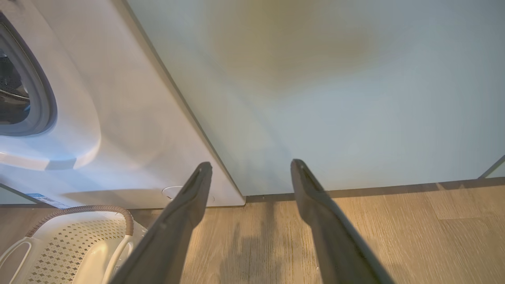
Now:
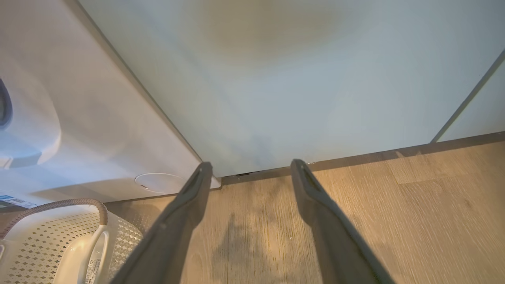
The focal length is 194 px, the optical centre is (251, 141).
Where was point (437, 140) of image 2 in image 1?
[486, 176]
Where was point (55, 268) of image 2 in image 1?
[75, 270]
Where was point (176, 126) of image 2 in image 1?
[212, 143]
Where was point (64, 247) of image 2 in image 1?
[85, 250]
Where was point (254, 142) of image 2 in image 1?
[287, 164]
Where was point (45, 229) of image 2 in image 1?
[71, 231]
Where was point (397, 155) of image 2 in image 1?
[438, 187]
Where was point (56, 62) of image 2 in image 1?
[108, 76]
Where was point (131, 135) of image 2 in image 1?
[167, 148]
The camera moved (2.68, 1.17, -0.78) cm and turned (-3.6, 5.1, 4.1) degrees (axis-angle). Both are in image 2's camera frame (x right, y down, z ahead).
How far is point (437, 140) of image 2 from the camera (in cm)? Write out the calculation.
Match in image 1: (486, 176)
Lens distortion: too large to triangulate
Depth ~ 35.6 cm
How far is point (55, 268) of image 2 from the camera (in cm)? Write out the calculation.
Match in image 1: (75, 270)
Lens distortion: too large to triangulate
Depth ~ 43.7 cm
